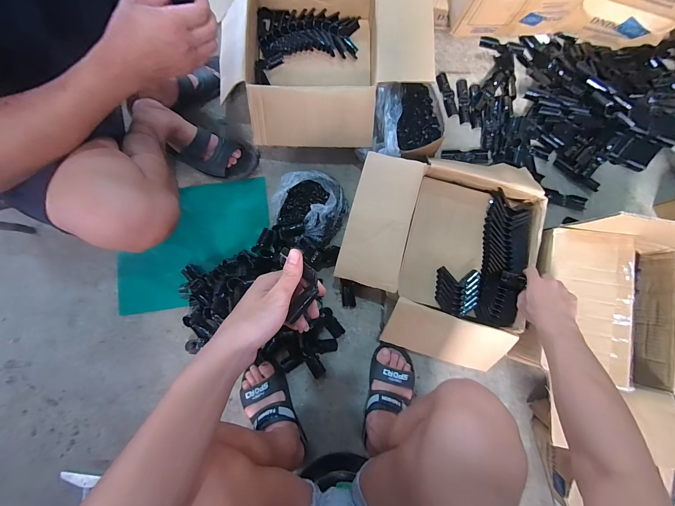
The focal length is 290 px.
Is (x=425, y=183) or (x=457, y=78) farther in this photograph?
(x=457, y=78)

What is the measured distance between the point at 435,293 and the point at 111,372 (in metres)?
0.802

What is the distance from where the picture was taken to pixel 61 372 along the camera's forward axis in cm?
70.4

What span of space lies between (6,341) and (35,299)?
12.6 centimetres

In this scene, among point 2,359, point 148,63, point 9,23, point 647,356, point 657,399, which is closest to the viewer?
point 148,63

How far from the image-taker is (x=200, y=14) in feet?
1.273

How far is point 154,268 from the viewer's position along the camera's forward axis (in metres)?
0.743

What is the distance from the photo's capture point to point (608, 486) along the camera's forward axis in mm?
312

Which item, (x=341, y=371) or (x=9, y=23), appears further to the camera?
(x=341, y=371)

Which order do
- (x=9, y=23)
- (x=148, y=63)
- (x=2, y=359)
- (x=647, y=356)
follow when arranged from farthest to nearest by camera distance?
(x=2, y=359), (x=647, y=356), (x=9, y=23), (x=148, y=63)

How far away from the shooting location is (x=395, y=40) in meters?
0.669

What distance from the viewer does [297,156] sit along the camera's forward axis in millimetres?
818

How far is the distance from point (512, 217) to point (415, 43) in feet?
1.510

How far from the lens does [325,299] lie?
0.744 meters

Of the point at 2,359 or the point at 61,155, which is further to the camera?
the point at 2,359

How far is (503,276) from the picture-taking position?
0.633 meters

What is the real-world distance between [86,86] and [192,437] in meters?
0.443

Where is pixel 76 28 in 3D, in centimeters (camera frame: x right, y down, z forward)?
(-47.0, -40.4, 51.8)

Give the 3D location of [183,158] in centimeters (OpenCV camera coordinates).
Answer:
(-41.0, -25.2, 76.9)

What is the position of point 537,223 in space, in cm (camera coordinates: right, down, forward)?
(44.6, -6.5, 64.4)

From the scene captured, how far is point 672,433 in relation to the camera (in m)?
0.562

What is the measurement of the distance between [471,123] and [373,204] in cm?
41.7

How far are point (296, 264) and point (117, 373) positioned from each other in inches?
26.95
